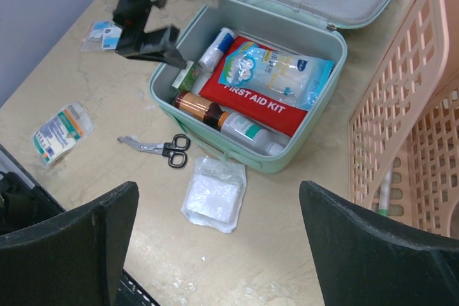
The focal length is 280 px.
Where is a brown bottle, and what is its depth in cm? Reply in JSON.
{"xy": [207, 111], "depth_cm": 44.6}
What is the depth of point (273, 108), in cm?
45.0
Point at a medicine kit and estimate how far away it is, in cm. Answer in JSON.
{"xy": [294, 25], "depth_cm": 43.2}
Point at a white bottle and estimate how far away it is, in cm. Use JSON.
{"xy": [239, 129], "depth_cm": 42.3}
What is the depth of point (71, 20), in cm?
66.4
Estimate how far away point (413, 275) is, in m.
0.062
